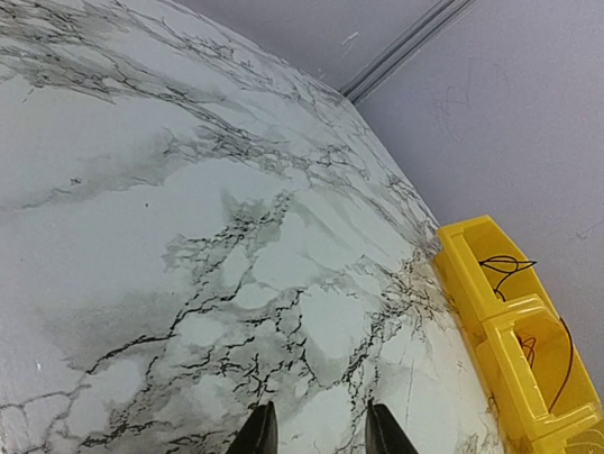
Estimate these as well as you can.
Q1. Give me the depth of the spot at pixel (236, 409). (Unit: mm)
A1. approximately 125 millimeters

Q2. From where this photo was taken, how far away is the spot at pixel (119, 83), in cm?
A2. approximately 19.2 centimeters

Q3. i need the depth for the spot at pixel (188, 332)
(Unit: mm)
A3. approximately 133 millimeters

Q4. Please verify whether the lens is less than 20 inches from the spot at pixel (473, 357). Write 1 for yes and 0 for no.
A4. 1

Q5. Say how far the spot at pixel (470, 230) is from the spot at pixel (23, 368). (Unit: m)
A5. approximately 0.411 meters

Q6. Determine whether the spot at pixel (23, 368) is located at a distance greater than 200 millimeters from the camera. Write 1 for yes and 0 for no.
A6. 0

